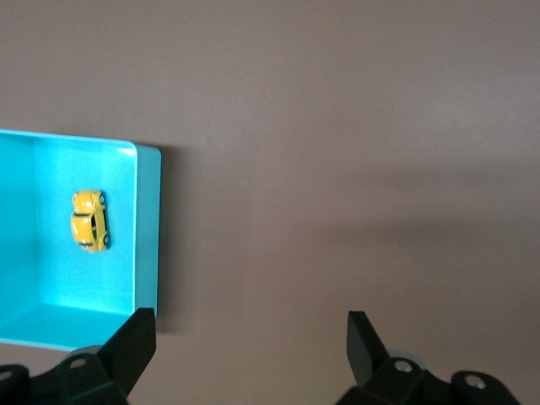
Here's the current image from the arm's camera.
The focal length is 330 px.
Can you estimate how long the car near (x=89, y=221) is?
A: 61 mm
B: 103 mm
B

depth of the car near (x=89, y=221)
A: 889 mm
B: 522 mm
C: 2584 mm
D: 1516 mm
B

